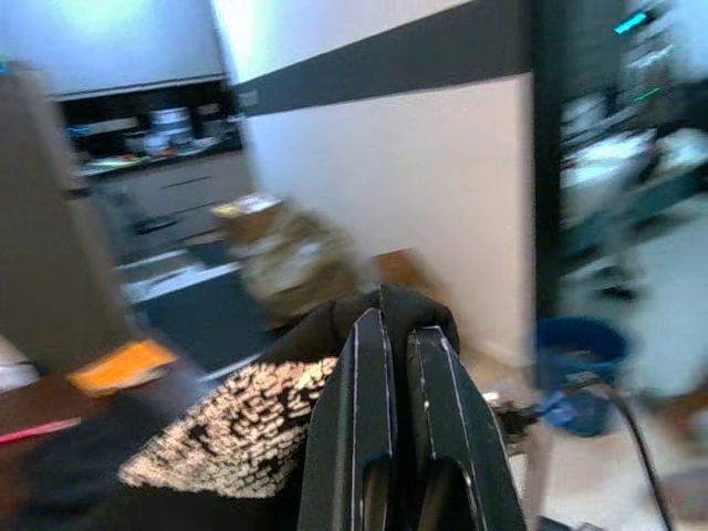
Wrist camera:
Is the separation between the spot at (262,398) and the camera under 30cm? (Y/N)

Y.

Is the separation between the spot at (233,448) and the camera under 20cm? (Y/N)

Y.

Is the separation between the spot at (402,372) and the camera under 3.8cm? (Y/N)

N.

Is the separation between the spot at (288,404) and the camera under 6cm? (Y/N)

N.

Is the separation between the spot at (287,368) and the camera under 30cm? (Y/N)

Y.

